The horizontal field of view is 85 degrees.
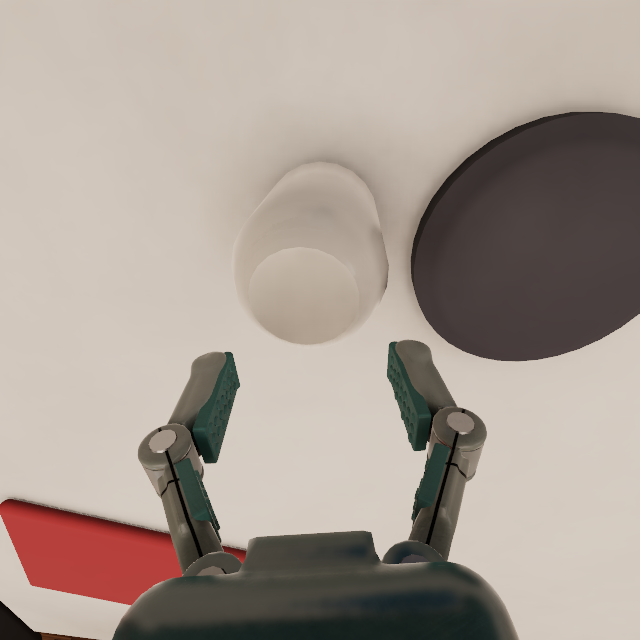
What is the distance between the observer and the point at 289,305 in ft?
0.41

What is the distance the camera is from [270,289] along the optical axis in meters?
0.12

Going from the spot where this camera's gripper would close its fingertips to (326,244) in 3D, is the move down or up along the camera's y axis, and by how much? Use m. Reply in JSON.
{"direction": "up", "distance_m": 0.043}

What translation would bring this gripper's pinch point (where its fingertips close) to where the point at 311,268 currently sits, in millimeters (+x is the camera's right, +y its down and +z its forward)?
(0, -36, -1)

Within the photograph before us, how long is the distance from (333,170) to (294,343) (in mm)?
88

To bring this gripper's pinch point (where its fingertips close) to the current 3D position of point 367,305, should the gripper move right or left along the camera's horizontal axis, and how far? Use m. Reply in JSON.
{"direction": "right", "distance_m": 0.020}

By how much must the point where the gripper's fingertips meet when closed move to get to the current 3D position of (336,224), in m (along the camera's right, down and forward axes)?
(0.008, -0.051, -0.001)

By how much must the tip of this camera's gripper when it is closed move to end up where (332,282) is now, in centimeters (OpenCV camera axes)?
(0.7, -3.1, 0.1)

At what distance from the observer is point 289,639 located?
45 millimetres

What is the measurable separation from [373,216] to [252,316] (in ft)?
0.21

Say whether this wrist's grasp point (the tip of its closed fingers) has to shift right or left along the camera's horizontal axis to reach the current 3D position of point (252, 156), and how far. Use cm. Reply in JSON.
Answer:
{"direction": "left", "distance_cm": 3.4}

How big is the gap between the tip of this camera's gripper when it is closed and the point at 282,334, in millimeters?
23

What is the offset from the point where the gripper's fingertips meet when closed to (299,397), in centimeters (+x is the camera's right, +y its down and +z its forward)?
(-1.4, 4.5, 16.7)

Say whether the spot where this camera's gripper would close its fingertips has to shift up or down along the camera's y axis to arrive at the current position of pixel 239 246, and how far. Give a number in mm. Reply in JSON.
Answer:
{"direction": "up", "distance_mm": 46}

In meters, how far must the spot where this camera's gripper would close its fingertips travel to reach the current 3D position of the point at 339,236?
0.05

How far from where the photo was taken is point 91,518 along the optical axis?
1.369ft

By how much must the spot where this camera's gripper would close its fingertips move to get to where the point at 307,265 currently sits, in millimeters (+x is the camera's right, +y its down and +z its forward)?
(-2, -37, -2)

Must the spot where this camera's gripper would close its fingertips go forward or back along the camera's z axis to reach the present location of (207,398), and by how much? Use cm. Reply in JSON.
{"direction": "back", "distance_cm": 1.8}

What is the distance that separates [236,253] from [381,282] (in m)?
0.06

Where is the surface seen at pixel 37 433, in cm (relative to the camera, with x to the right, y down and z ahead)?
(-27.6, 11.1, 33.9)
